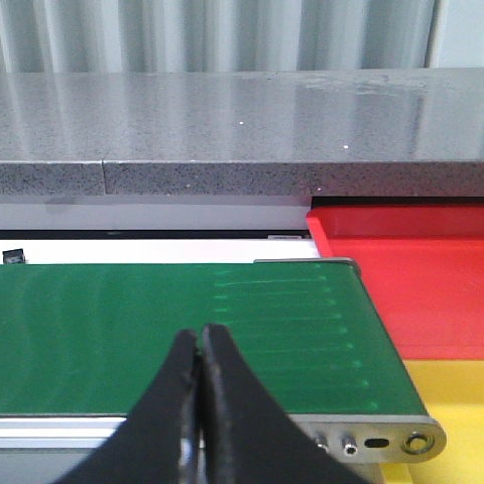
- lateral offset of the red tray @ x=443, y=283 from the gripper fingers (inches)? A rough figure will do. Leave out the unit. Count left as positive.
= -9
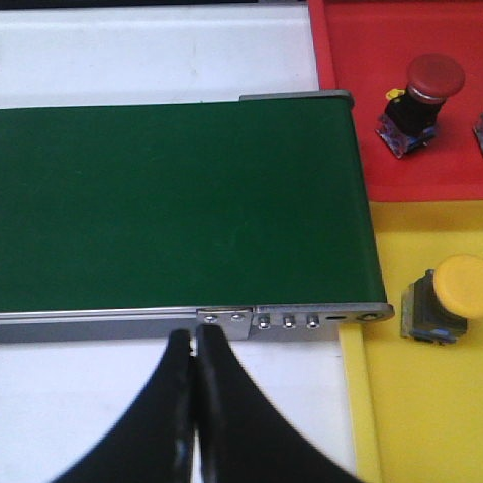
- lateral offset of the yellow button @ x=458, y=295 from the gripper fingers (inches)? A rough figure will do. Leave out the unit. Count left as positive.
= -6
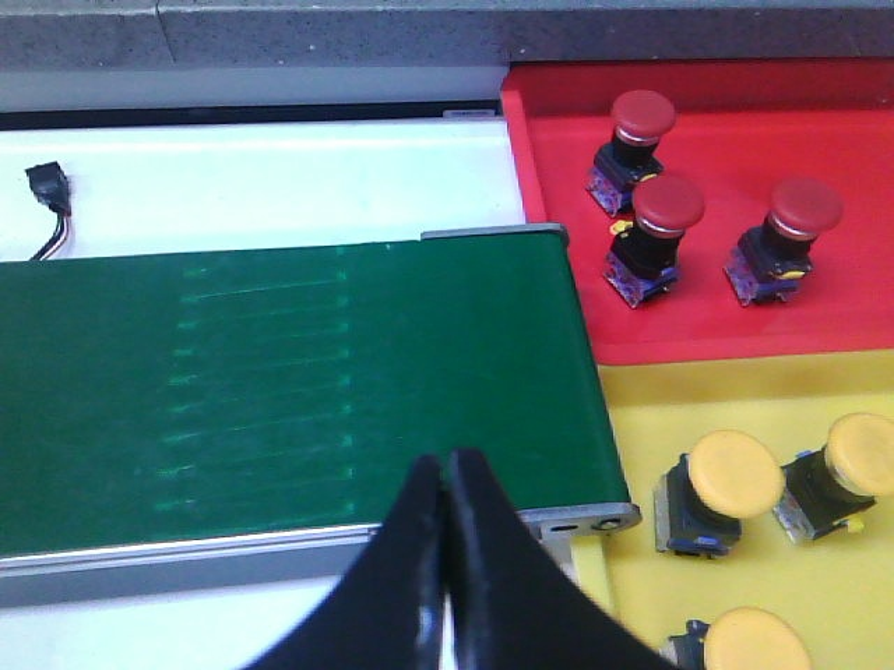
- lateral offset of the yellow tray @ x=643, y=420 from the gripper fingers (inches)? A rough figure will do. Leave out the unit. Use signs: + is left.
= -4
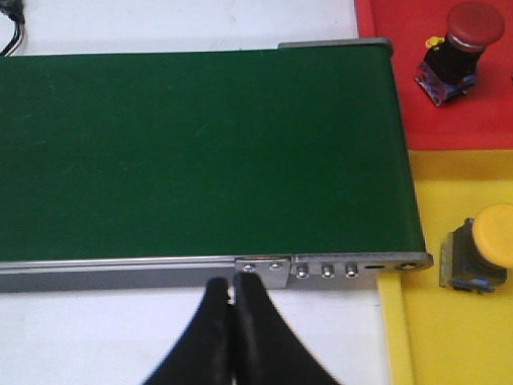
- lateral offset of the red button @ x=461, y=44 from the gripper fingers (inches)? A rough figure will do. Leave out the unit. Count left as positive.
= -6
